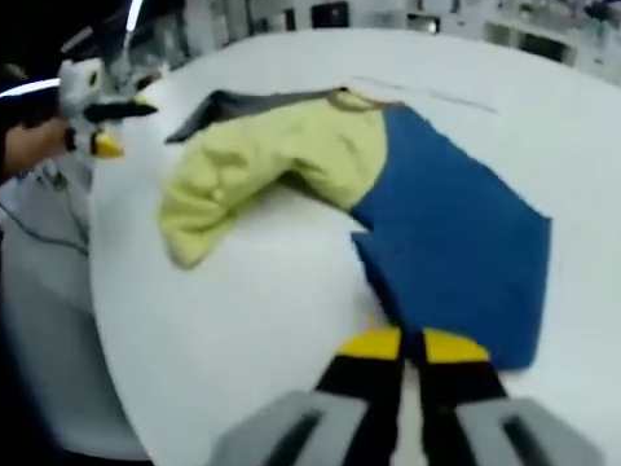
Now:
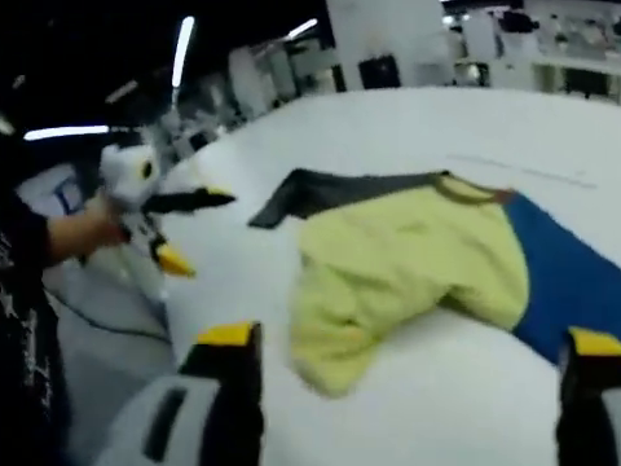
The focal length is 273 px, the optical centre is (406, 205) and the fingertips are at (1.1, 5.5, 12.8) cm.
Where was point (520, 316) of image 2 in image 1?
[360, 198]
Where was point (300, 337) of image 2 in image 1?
[165, 207]
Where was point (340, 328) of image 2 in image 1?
[197, 200]
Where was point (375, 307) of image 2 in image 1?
[228, 179]
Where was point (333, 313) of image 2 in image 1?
[192, 185]
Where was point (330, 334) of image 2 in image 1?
[187, 205]
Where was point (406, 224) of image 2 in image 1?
[290, 126]
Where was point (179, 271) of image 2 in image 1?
[109, 153]
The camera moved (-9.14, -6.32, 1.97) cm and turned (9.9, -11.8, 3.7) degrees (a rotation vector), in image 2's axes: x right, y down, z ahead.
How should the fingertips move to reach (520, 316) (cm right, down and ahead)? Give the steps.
Match in image 1: (360, 198)
Lens distortion: too large to triangulate
Depth ~ 21.4 cm
Right of the camera ~ 10.2 cm
Down from the camera ~ 9.9 cm
From the fingertips = (right, down, depth) - fingertips = (10.2, 9.9, 21.4) - (1.1, 5.5, 12.8) = (9.1, 4.4, 8.6) cm
Between the fingers? no
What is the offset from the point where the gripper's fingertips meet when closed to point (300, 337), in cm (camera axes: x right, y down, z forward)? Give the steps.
Match in image 1: (165, 207)
Lens distortion: too large to triangulate
Depth ~ 20.1 cm
Right of the camera ~ -9.0 cm
Down from the camera ~ 11.3 cm
From the fingertips = (right, down, depth) - fingertips = (-9.0, 11.3, 20.1) - (1.1, 5.5, 12.8) = (-10.1, 5.8, 7.3) cm
Between the fingers? no
